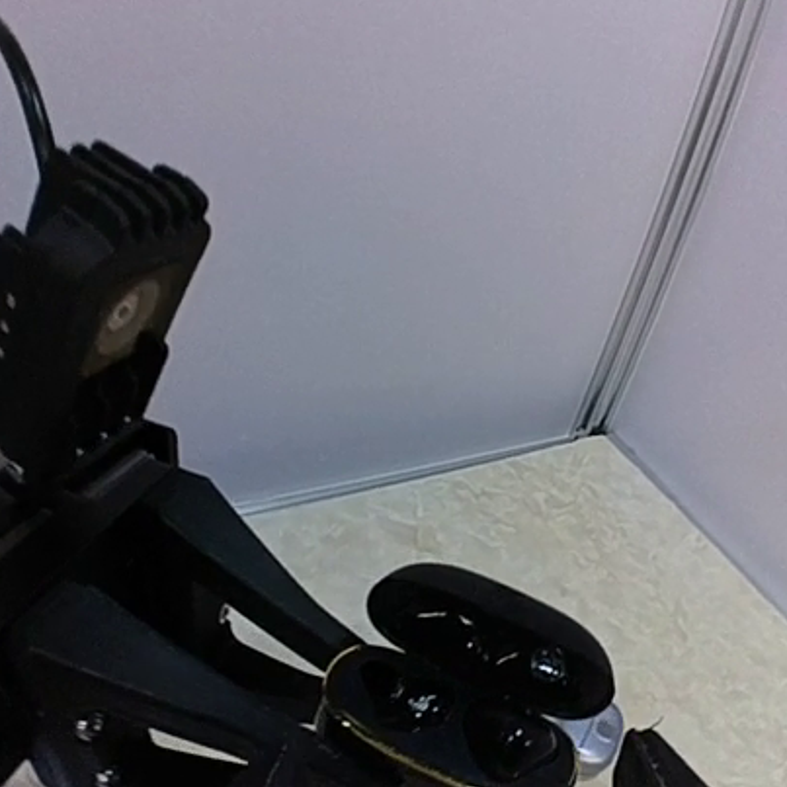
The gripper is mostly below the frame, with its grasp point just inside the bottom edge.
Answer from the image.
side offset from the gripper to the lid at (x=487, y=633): 0.6 cm right
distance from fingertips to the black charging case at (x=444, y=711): 2.7 cm
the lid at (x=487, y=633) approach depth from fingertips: 3.5 cm
